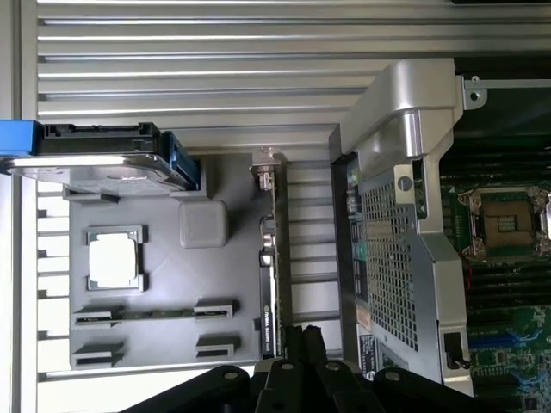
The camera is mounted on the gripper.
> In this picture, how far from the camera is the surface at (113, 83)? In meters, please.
That's 0.354 meters.
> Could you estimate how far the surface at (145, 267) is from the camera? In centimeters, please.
Its depth is about 33.6 centimeters.
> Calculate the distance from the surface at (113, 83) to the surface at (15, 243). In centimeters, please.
Straight line: 19.1 centimeters.
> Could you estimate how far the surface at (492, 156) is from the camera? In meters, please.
0.352 meters.
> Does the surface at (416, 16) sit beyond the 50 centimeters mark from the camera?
No.
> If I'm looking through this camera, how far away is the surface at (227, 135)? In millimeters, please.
Roughly 358 millimeters.
